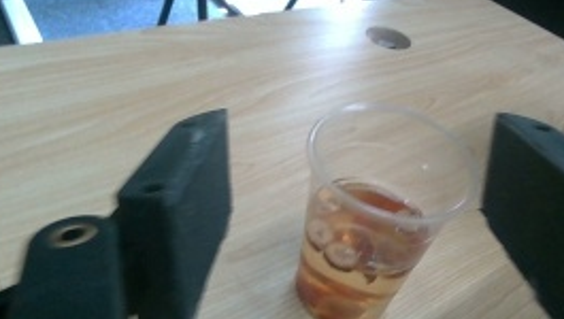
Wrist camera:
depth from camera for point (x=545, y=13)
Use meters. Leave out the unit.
1.306
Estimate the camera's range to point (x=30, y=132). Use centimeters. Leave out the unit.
29.8
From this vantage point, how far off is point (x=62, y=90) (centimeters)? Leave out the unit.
33.4
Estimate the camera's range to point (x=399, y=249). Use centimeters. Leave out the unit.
18.0
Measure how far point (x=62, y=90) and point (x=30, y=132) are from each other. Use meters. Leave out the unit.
0.049
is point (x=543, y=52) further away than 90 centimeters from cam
nope
